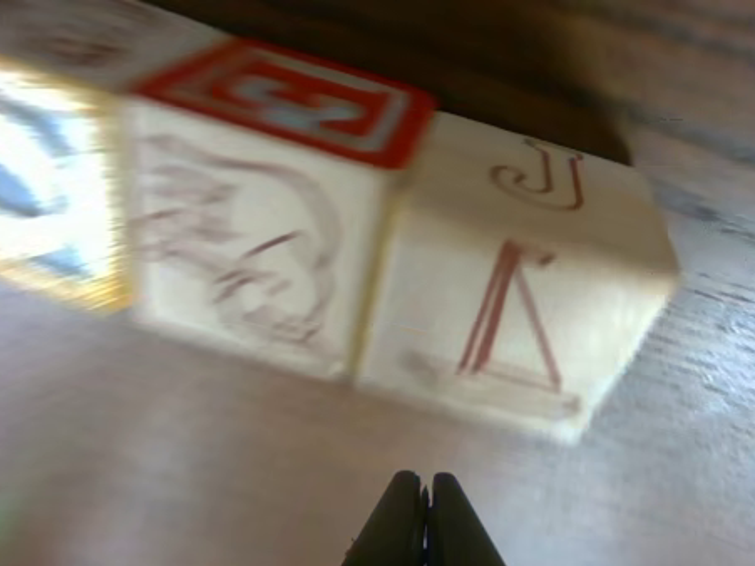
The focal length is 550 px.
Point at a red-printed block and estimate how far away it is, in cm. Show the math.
Pixel: (268, 89)
Opposite edges: (183, 63), (419, 134)
Apparent size = sqrt((419 - 183)^2 + (134 - 63)^2) = 246 px
Real size: about 2.8 cm
Distance = focal length * real size / apparent size = 550 * 2.8 / 246 = 6.3 cm
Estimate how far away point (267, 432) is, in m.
0.126
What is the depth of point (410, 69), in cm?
7.5
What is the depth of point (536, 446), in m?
0.114
